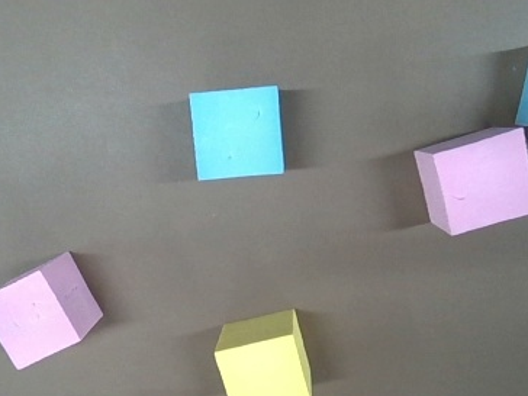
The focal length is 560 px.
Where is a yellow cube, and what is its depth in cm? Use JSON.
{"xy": [261, 361], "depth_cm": 42.5}
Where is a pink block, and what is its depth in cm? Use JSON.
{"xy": [42, 312], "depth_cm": 42.8}
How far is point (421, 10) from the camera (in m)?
0.41
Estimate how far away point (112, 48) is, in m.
0.43
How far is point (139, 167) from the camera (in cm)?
45.5
